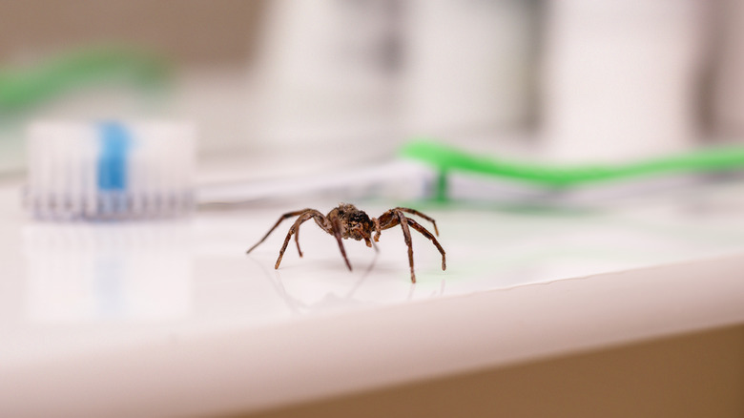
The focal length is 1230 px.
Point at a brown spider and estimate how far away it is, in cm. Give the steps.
Position in the image: (357, 228)
Endpoints: (248, 249), (437, 230)
Size in the image = √((437 - 248)² + (249 - 230)²) = 190 px
Physical size ≈ 2.3 cm
Depth = focal length × physical size / size in the image = 1230 × 2.3 / 190 = 14.9 cm
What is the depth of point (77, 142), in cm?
18.7
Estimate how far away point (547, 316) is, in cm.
12.6
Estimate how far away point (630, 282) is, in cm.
13.4
